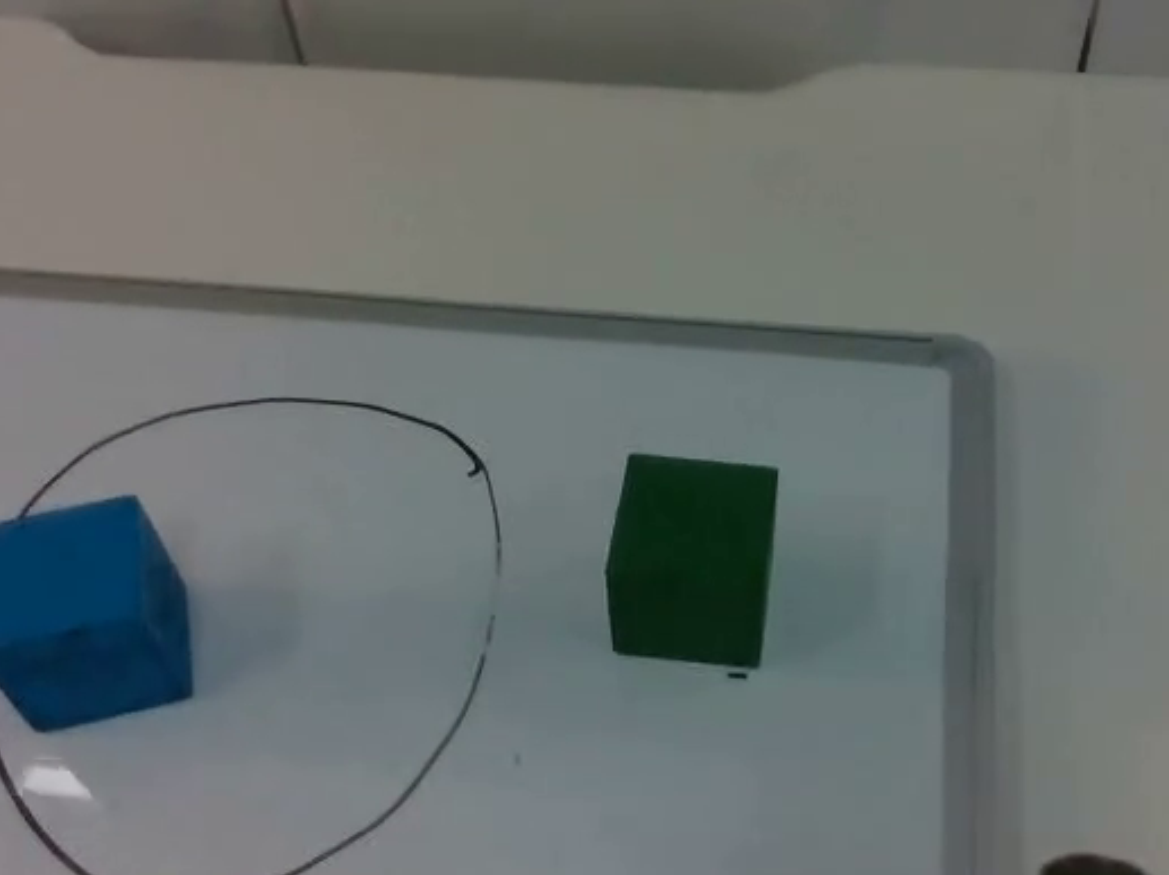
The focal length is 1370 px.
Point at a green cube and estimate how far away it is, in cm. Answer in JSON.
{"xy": [693, 561], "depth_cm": 41.8}
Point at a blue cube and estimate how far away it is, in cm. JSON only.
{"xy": [82, 611], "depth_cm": 40.9}
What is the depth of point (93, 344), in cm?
55.4
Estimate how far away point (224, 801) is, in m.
0.428
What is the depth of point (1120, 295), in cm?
56.1
